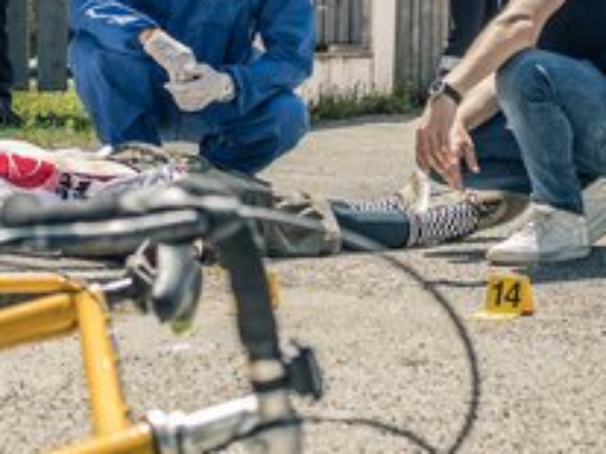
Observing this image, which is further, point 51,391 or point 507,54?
point 507,54

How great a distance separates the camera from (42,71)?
1194 centimetres

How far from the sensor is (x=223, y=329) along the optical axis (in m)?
4.92

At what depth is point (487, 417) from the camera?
414 cm

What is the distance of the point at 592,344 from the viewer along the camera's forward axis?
4945mm

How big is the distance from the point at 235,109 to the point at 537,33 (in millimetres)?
1111

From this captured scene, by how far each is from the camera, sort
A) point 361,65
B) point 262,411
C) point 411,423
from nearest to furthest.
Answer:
point 262,411, point 411,423, point 361,65

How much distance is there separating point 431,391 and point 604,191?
2602mm

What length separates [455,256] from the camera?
6.54 metres

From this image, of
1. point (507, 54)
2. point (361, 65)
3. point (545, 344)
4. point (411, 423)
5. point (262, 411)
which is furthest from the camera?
point (361, 65)

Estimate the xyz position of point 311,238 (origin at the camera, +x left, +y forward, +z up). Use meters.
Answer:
(-0.03, 5.80, -0.04)

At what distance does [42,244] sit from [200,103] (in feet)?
13.9

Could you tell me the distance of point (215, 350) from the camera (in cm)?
465

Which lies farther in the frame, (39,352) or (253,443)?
(39,352)

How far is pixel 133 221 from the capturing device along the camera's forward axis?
2.16 metres

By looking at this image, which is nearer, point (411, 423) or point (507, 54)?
point (411, 423)

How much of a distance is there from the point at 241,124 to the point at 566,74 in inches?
45.1

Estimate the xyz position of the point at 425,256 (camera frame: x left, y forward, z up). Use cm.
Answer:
(-42, 656, -10)

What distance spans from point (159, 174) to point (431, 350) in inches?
56.8

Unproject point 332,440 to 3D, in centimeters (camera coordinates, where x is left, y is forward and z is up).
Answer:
(-6, 387, -44)

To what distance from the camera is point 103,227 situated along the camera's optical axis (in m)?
2.12

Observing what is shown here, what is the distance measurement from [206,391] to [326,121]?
8166mm

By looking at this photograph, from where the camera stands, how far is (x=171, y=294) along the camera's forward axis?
230cm
